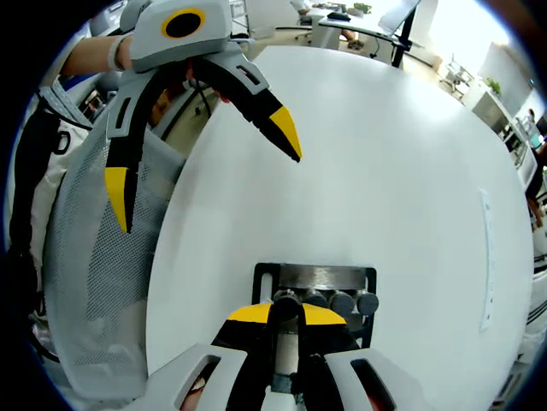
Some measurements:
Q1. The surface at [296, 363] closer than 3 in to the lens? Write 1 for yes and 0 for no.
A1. 0

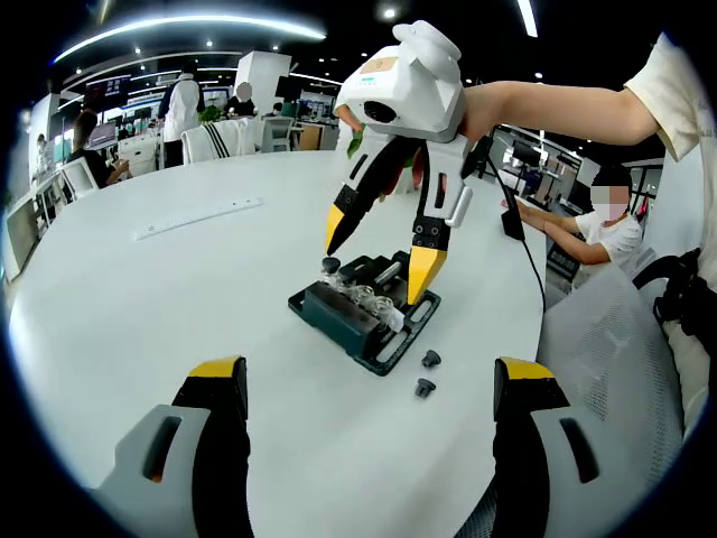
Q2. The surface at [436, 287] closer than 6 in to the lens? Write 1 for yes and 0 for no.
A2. 0

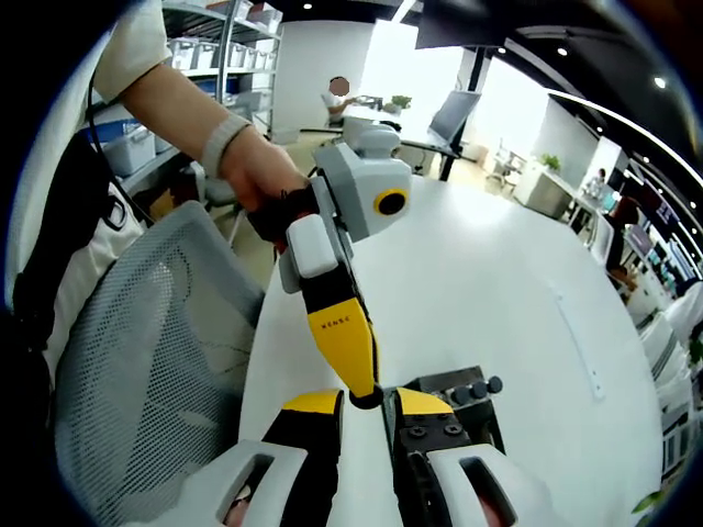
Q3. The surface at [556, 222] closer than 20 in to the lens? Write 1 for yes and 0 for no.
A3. 0

